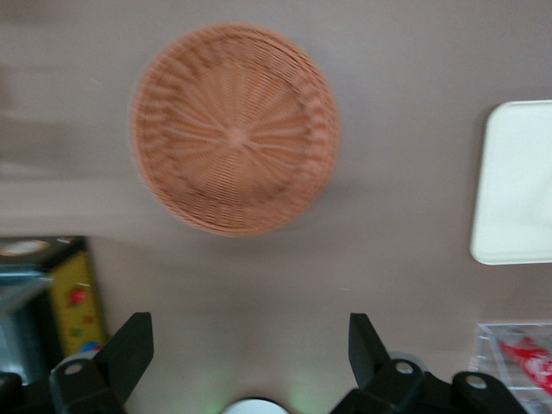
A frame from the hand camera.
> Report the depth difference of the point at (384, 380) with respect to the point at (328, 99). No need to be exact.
-360 mm.
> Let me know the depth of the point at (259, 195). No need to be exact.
536 mm.
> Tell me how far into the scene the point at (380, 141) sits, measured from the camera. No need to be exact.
525 mm.
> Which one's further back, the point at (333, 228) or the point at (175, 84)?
The point at (333, 228).
